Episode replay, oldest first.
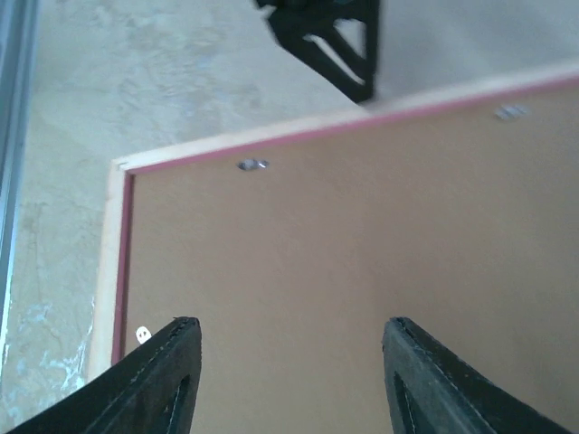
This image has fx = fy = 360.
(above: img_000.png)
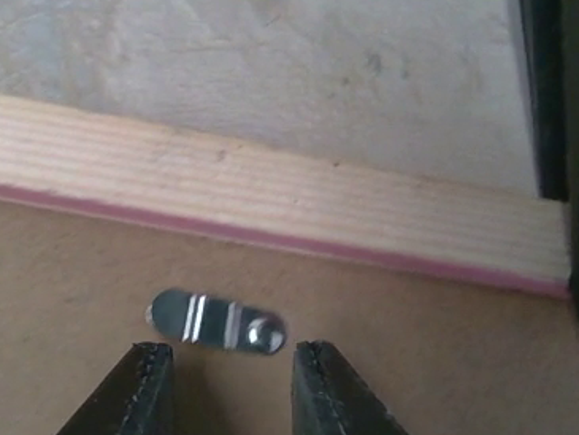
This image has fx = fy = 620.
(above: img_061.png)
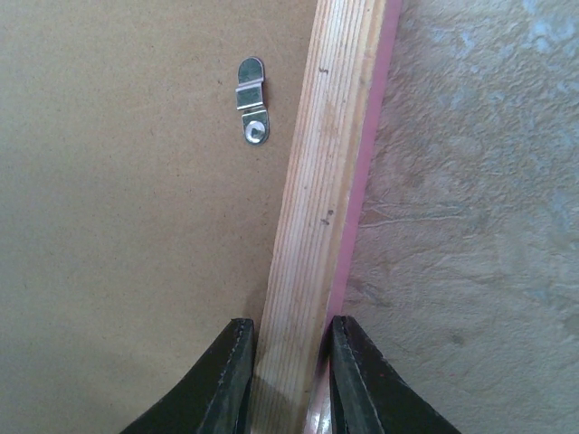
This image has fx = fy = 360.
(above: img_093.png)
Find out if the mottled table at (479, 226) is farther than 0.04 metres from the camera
Yep.
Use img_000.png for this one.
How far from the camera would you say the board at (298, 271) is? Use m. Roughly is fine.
0.24 metres.
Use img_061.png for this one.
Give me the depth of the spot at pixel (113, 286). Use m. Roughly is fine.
0.11 metres.
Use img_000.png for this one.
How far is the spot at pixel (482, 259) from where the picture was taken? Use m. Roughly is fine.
0.23 metres.
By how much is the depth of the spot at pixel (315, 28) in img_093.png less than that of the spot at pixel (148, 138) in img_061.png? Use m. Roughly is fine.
0.03 metres.
